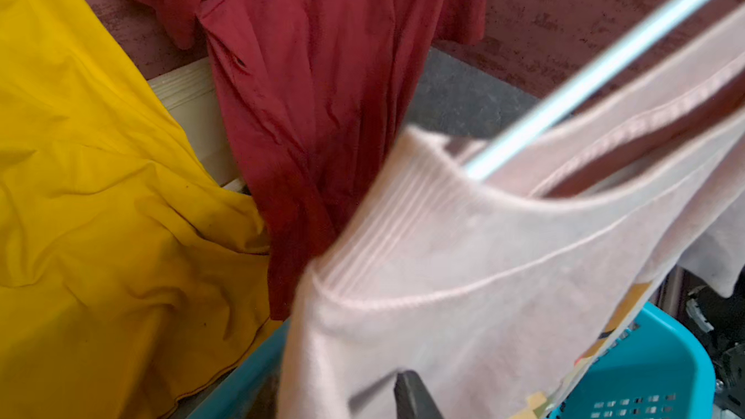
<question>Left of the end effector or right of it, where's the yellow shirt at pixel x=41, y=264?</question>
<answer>left</answer>
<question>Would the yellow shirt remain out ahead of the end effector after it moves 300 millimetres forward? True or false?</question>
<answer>false</answer>
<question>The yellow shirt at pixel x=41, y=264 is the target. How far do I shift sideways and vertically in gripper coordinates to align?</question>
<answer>263 millimetres to the left, 121 millimetres down</answer>
